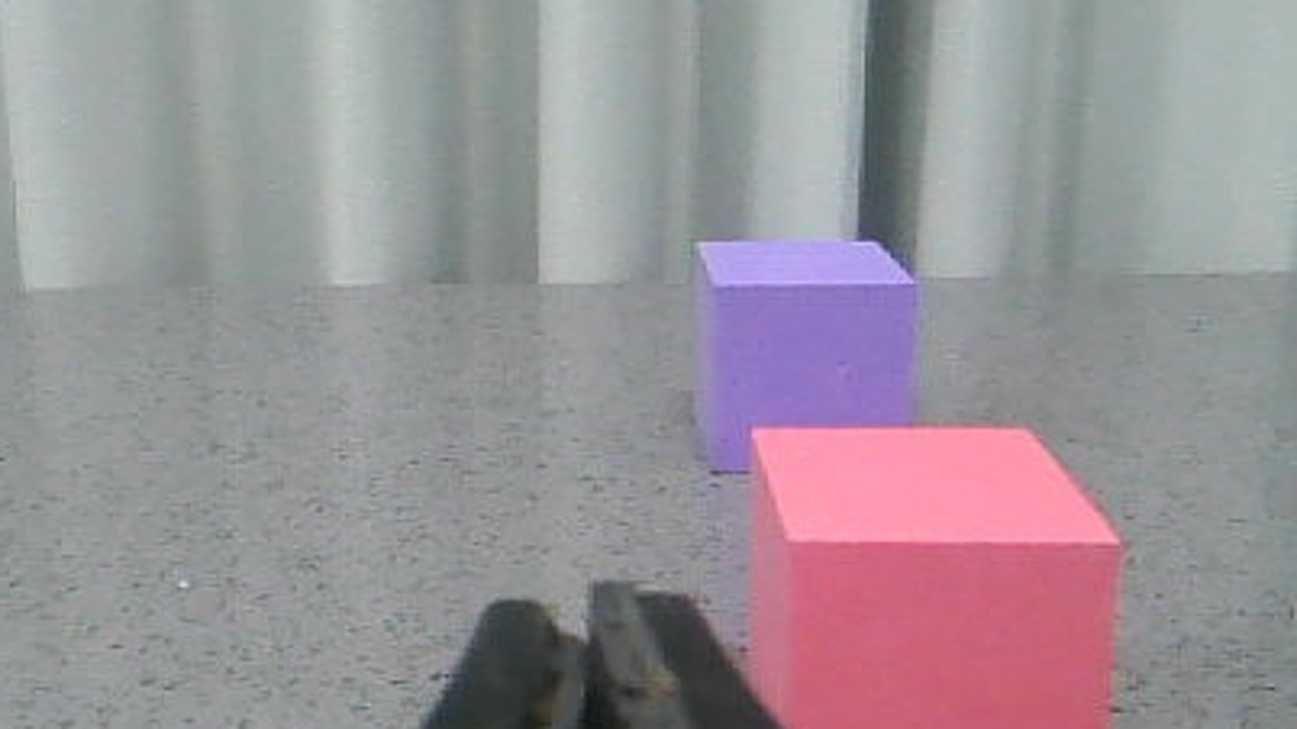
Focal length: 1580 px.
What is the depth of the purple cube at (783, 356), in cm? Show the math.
True span ≈ 6.6 cm
Opposite edges: (698, 356), (917, 356)
Span in the image = 917 − 698 = 219 px
Distance = focal length × true span ÷ span in the image = 1580 × 6.6 ÷ 219 = 47.6 cm
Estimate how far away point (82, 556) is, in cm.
43.1
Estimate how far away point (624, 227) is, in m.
0.725
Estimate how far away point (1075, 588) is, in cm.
28.9
